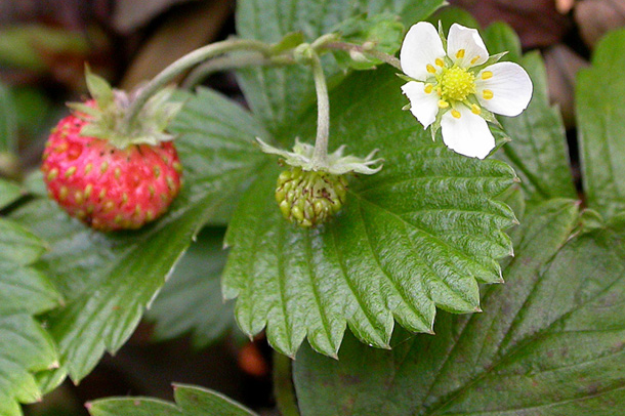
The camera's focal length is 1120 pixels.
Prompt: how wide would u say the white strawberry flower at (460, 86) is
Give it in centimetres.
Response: 1.4 centimetres

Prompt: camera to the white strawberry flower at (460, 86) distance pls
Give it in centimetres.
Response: 12.4 centimetres

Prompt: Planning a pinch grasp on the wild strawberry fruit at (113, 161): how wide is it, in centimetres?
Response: 1.6 centimetres

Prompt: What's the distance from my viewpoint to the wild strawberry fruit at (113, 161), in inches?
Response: 5.3 inches

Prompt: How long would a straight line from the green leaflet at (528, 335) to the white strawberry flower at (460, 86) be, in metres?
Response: 0.030 metres

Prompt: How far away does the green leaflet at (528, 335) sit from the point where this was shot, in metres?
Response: 0.128 metres

